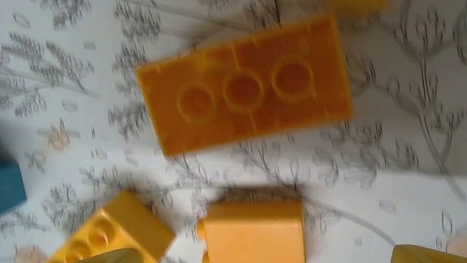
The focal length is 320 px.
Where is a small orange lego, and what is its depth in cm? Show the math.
Position in the image: (253, 243)
Edge pixels: (205, 243), (304, 243)
Size in pixels = 304 - 205 = 99 px
Physical size ≈ 3.9 cm
Distance from the camera = focal length × physical size / size in pixels = 320 × 3.9 / 99 = 12.6 cm
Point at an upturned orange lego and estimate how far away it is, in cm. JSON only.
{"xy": [244, 83], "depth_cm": 10.1}
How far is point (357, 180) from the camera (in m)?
0.13
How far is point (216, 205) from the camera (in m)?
0.13
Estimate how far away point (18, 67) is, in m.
0.13
